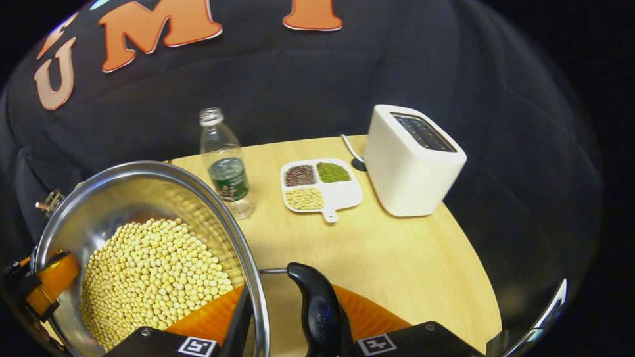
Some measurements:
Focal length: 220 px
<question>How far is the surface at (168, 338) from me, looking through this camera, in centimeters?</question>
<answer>About 4.8 centimeters from the camera.</answer>
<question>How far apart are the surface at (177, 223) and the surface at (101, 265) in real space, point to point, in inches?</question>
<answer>It's about 4.7 inches.</answer>
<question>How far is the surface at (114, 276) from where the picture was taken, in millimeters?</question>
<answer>Approximately 124 millimeters.</answer>
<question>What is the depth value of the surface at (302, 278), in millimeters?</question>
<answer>116 millimeters or so.</answer>
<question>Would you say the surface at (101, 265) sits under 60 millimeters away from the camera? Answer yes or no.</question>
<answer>no</answer>
